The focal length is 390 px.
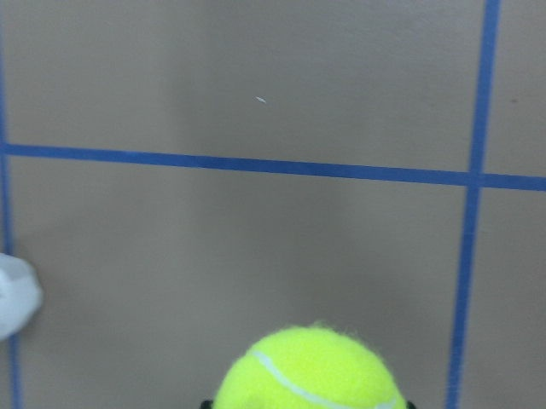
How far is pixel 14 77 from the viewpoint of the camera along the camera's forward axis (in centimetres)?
38.7

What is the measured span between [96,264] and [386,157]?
29.3cm

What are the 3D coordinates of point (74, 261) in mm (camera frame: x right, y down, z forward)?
(-199, 58, 395)

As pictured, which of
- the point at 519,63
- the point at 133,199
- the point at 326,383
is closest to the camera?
the point at 326,383

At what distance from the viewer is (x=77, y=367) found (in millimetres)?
410

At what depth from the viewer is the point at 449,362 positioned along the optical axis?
329 millimetres

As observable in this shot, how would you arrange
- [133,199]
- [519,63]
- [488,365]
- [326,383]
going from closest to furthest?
[326,383]
[519,63]
[488,365]
[133,199]

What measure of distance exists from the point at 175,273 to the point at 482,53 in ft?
1.046

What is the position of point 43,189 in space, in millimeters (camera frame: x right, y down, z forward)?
(-230, -14, 395)

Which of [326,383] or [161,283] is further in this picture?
[161,283]

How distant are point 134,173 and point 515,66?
330 millimetres

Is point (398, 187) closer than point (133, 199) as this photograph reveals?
Yes

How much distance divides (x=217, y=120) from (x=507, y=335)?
300 millimetres

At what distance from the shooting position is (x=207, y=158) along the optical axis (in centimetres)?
35.1

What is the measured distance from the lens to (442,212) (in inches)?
12.49

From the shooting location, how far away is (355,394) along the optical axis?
11.0 cm

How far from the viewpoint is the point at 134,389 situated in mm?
397

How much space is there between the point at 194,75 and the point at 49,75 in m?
0.149

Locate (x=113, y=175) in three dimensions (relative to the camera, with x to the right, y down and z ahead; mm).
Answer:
(-153, -27, 375)

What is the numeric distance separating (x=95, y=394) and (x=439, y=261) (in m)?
0.365

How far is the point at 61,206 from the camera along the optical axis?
1.287 feet

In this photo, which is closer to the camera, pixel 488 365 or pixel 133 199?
pixel 488 365

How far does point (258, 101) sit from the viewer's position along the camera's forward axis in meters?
0.338
